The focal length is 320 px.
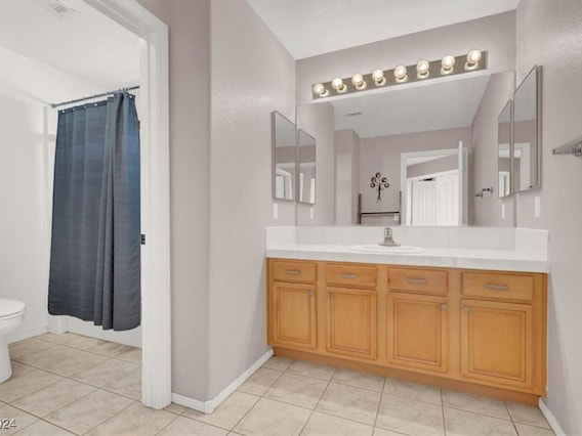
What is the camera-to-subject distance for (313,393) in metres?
1.93

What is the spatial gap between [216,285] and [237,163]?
76cm

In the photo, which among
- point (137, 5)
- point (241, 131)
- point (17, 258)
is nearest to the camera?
point (137, 5)

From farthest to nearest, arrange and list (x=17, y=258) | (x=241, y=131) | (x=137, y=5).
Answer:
(x=17, y=258)
(x=241, y=131)
(x=137, y=5)

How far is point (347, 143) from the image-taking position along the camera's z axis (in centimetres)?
275

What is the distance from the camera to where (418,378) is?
2058 mm

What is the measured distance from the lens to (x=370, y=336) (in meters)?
2.07

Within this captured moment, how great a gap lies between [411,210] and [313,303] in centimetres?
108

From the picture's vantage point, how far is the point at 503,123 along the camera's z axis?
224cm

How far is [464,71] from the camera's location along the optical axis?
2383mm

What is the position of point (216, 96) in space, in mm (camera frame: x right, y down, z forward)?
(-419, -684, 1792)

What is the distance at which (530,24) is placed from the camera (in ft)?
6.34

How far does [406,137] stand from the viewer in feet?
8.44

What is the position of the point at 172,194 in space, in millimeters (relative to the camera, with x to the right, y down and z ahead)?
(-673, -131, 1805)

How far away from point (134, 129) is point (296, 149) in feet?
4.32

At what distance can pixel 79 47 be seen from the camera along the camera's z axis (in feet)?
8.06

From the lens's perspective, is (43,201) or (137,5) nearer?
(137,5)

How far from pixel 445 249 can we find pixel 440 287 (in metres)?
0.53

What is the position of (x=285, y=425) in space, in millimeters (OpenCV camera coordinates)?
(-29, 1062, 1633)

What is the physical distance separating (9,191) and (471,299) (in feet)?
11.7

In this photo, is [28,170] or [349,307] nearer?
[349,307]

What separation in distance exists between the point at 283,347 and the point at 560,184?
1.95m

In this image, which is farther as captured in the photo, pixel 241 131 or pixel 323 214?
pixel 323 214
